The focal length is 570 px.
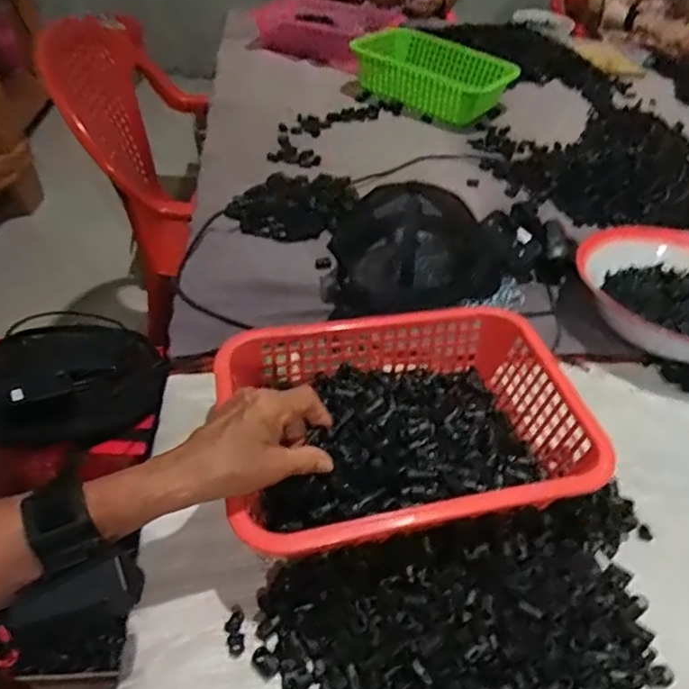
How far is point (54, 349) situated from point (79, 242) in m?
0.636

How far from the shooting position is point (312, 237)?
2.469ft

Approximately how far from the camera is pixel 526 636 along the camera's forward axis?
1.231ft

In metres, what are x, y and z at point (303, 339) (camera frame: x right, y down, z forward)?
(-0.037, -0.004, 0.528)

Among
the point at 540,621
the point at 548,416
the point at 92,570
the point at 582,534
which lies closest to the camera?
the point at 92,570

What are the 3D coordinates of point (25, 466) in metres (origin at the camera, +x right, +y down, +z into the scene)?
(-0.404, 0.156, 0.731)

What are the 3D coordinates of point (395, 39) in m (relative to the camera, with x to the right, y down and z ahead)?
(0.102, -0.599, 1.157)

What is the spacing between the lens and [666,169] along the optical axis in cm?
91.9

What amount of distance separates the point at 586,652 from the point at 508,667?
0.064 meters

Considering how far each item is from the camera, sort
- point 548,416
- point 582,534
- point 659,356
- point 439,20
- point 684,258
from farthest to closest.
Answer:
point 439,20 > point 684,258 > point 659,356 > point 548,416 > point 582,534

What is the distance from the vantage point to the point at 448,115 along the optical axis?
107.1 centimetres

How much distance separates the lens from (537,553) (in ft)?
1.390

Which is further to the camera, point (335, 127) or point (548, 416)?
point (335, 127)

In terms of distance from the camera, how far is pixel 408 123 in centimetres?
104.4

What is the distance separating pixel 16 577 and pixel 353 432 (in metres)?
0.264

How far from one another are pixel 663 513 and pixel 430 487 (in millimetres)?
234

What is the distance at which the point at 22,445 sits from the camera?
2.400ft

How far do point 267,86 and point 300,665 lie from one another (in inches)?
39.21

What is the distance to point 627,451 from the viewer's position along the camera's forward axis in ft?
1.770

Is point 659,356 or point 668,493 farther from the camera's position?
point 659,356

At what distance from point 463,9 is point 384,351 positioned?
2.171 meters

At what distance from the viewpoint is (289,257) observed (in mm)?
713
